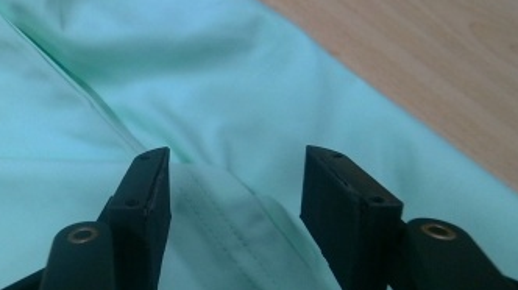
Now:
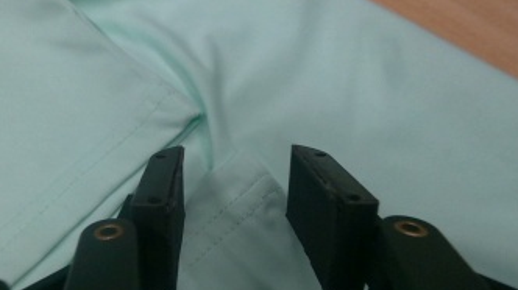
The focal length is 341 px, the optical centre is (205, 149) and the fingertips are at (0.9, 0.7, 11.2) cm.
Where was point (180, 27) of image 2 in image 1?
[192, 116]
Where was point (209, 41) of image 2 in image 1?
[221, 134]
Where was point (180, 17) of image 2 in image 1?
[192, 106]
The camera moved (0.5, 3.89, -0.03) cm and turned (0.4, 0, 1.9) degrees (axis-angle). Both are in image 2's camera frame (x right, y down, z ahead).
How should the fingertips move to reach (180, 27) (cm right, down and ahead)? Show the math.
Match in image 1: (192, 116)
Lens distortion: small
Without the rotation = (192, 116) rotated by (-0.4, 0, -1.9) degrees = (191, 119)
Disparity in y = 119 - 27 = 92 px
Pixels from centre = 119 - 149 = -30 px
Depth = (focal length · move down - pixels from centre · move ahead) / disparity = (341 · 3.89 - (-30) · (-0.03)) / 92 = (1326.49 - 0.9) / 92 = 1325.59 / 92 = 14.4 cm
Right of the camera = (x - centre x) · depth / focal length = (180 - 205) · 14.4 / 341 = -1.1 cm
Down from the camera = (y - centre y) · depth / focal length = (27 - 149) · 14.4 / 341 = -5.2 cm
Offset = (right, down, depth) - fingertips = (-1.1, -5.2, 14.4) - (0.9, 0.7, 11.2) = (-2.0, -5.9, 3.2) cm
Between the fingers? no
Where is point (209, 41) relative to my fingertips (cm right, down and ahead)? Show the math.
Match in image 1: (221, 134)
Lens distortion: small
Without the rotation = (221, 134) rotated by (-0.4, 0, -1.9) degrees = (221, 136)
Disparity in y = 136 - 41 = 95 px
Pixels from centre = 136 - 149 = -13 px
Depth = (focal length · move down - pixels from centre · move ahead) / disparity = (341 · 3.89 - (-13) · (-0.03)) / 95 = (1326.49 - 0.39) / 95 = 1326.1 / 95 = 14.0 cm
Right of the camera = (x - centre x) · depth / focal length = (209 - 205) · 14.0 / 341 = 0.2 cm
Down from the camera = (y - centre y) · depth / focal length = (41 - 149) · 14.0 / 341 = -4.4 cm
Offset = (right, down, depth) - fingertips = (0.2, -4.4, 14.0) - (0.9, 0.7, 11.2) = (-0.7, -5.1, 2.8) cm
Between the fingers? no
